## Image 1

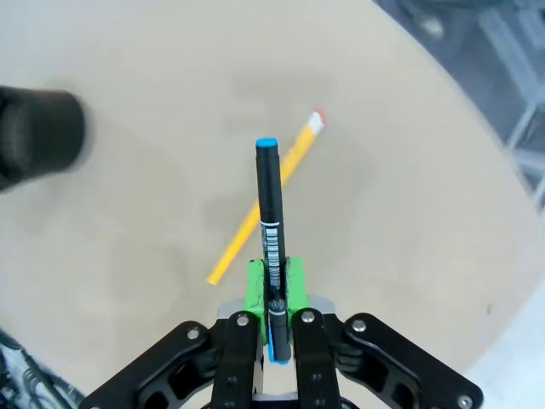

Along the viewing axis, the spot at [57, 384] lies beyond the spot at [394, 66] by 22.5 cm.
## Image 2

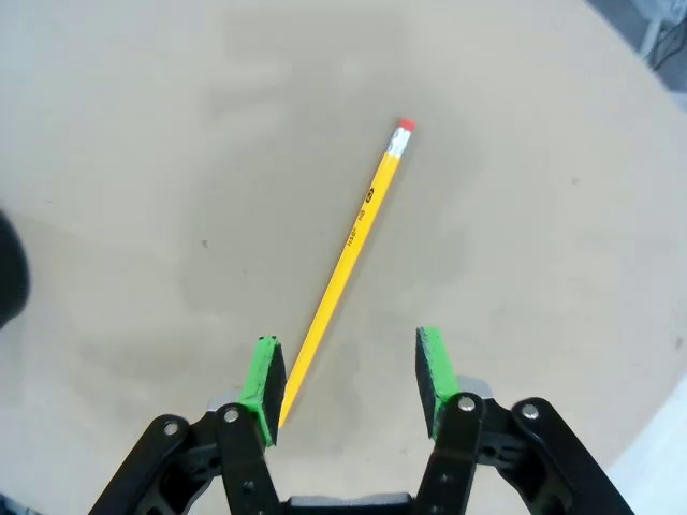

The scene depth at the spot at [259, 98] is 15.3 cm.
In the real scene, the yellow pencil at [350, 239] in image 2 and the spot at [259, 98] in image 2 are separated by 7.6 cm, point to point.
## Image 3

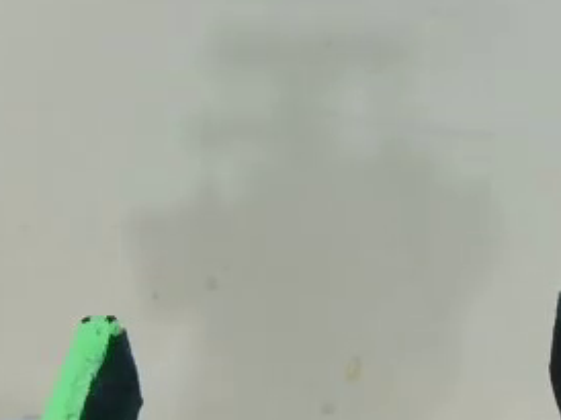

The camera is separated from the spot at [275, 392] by 34.6 cm.
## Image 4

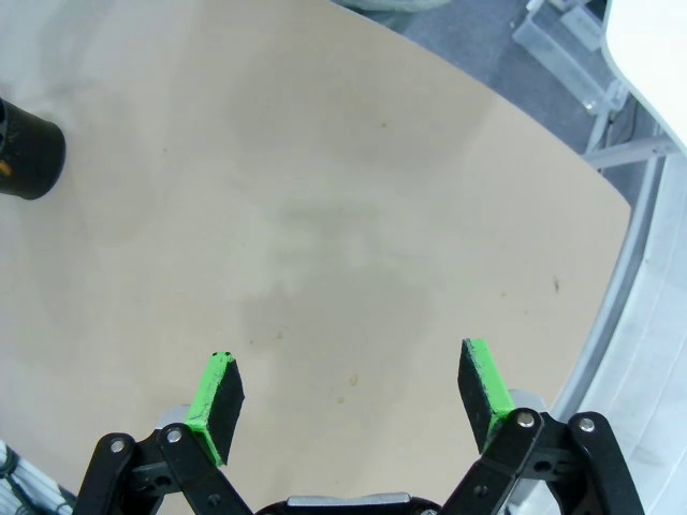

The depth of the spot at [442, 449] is 35.7 cm.
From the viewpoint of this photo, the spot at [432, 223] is 34.5 cm away.
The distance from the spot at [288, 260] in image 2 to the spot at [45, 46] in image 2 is 16.6 cm.
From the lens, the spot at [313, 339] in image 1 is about 9.1 cm away.
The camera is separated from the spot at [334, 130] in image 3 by 33.3 cm.
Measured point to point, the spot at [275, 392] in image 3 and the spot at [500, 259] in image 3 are 12.5 cm apart.
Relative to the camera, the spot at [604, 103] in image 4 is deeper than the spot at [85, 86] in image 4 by 97.8 cm.
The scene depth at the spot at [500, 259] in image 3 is 34.5 cm.
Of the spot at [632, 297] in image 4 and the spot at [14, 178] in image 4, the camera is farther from the spot at [632, 297] in image 4.
